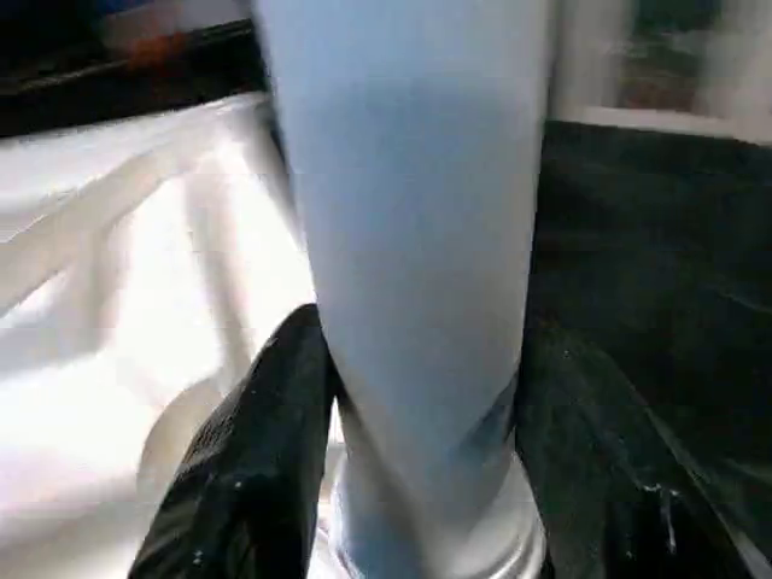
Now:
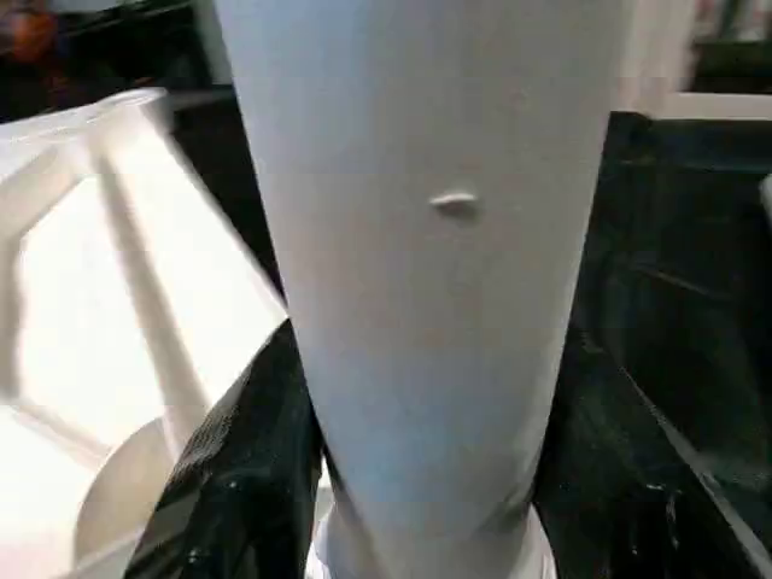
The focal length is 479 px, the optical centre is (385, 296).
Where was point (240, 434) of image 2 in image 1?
on the gripper
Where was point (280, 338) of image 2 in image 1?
on the gripper
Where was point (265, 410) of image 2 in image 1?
on the gripper
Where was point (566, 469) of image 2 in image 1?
on the gripper
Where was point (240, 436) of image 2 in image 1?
on the gripper
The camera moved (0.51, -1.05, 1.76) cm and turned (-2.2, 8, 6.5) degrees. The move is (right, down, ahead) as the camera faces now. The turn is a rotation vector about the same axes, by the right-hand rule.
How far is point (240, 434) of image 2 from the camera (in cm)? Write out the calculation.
Same point in image 1: it moves with the camera, so can't triangulate
Depth by eye ≈ 6.2 cm
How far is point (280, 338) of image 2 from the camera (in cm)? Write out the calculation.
Same point in image 1: it moves with the camera, so can't triangulate
Depth by eye ≈ 8.0 cm
